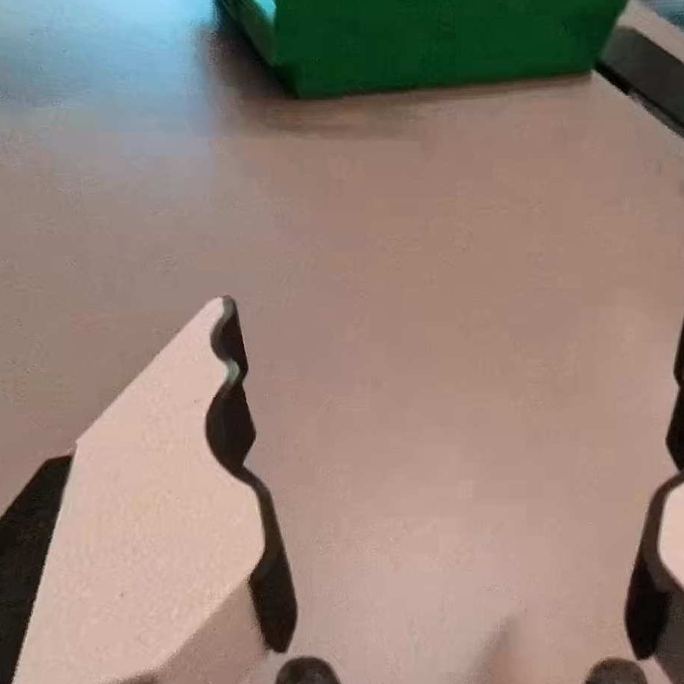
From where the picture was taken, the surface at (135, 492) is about 8.6 centimetres away.
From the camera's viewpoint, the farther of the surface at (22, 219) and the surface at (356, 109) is the surface at (356, 109).
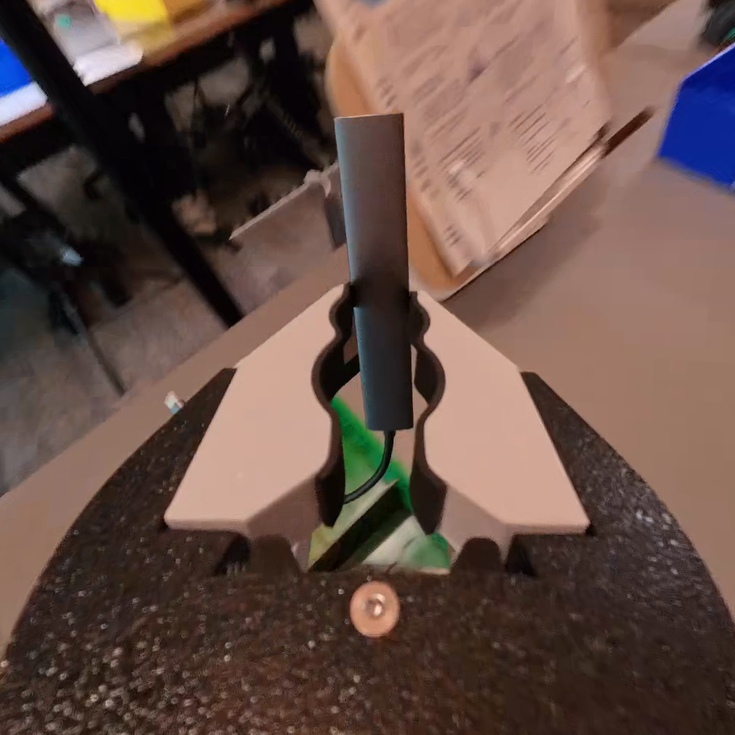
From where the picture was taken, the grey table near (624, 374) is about 41.3 centimetres away.
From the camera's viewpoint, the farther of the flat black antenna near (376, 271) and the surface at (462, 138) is the surface at (462, 138).
